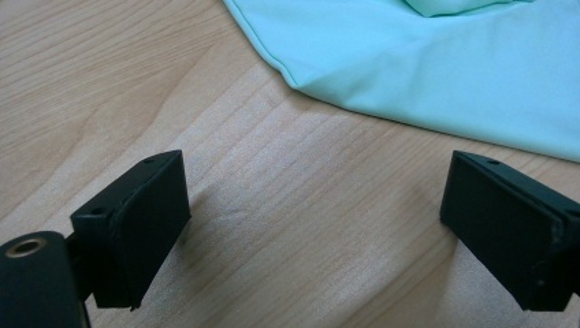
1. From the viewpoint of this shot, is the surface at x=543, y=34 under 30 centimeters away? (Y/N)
Y
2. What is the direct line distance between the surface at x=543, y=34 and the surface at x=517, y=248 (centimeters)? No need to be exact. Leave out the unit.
12
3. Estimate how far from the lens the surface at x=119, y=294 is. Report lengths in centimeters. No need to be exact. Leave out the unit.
6
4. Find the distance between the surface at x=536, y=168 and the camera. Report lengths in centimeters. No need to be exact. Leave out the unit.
11
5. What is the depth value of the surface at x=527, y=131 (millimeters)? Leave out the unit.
111
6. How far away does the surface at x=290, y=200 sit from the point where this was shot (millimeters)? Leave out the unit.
101
